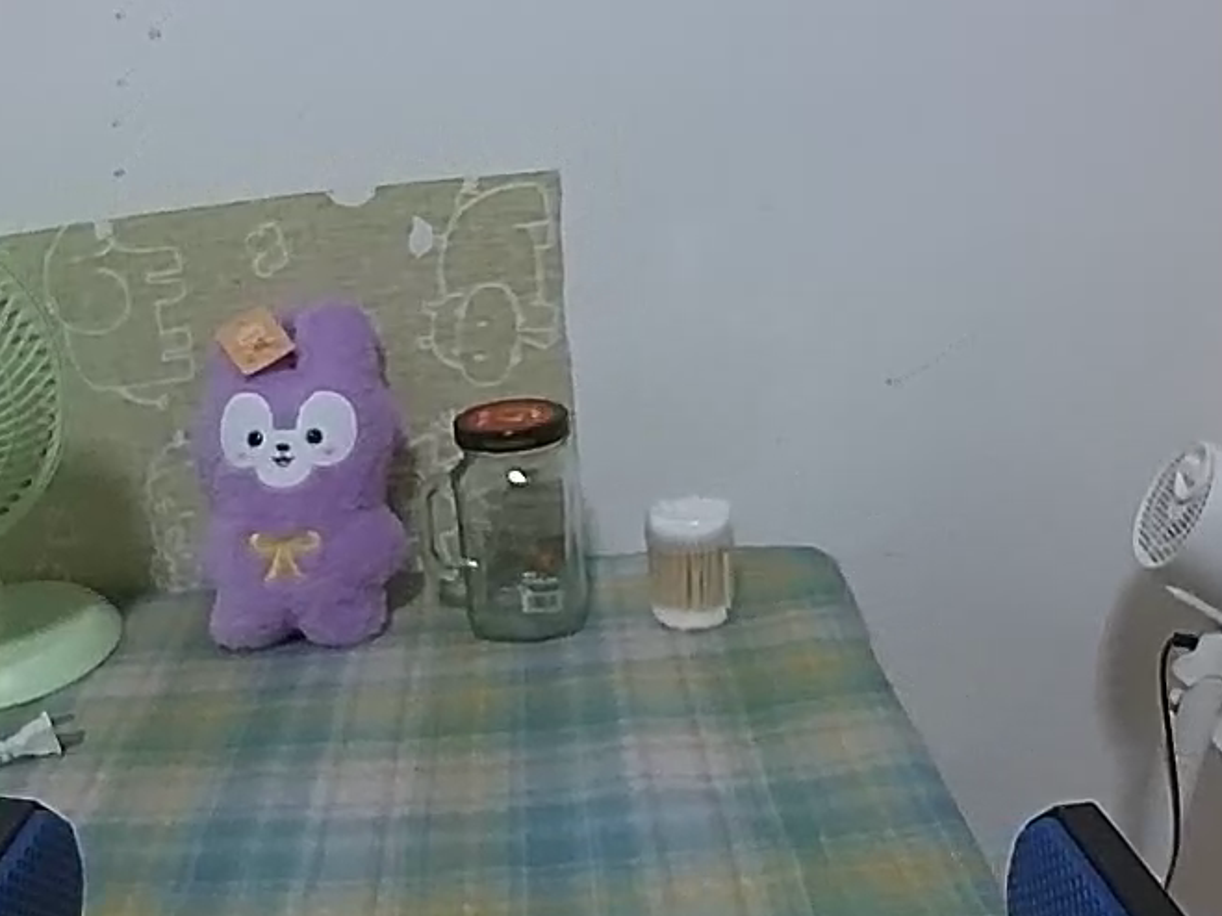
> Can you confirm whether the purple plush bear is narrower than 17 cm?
yes
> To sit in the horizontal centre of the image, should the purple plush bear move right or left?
right
